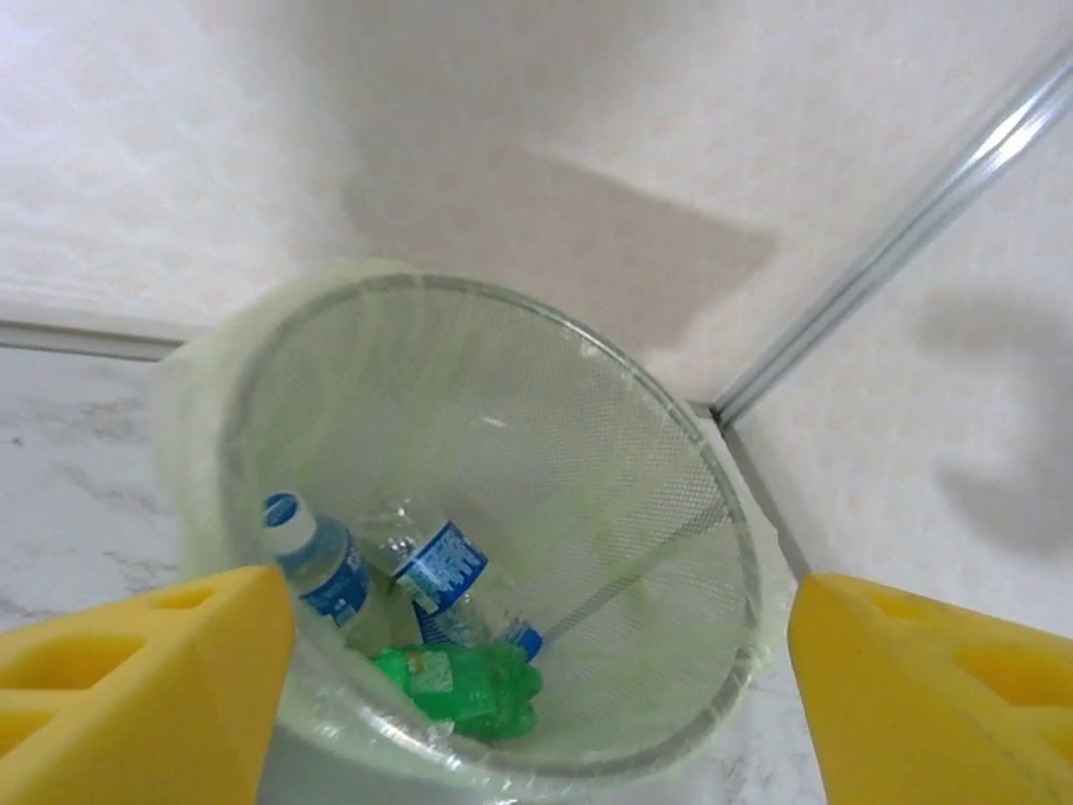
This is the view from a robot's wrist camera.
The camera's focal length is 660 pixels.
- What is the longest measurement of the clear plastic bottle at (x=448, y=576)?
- roughly 6.2 in
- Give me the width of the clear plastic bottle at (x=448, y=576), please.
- roughly 2.2 in
